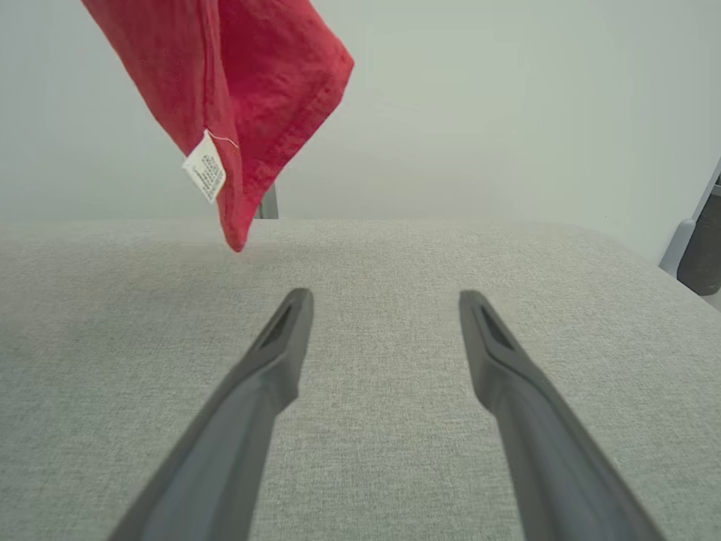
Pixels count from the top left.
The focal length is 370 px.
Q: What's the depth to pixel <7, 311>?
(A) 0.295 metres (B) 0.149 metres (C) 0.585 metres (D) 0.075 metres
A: (A) 0.295 metres
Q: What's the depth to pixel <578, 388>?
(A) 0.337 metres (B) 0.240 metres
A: (B) 0.240 metres
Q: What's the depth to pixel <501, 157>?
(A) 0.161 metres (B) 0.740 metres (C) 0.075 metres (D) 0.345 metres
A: (B) 0.740 metres
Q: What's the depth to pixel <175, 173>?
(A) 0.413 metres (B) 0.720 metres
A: (B) 0.720 metres
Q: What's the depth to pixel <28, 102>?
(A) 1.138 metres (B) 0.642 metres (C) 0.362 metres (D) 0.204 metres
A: (B) 0.642 metres
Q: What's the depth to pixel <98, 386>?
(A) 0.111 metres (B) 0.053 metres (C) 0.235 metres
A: (C) 0.235 metres
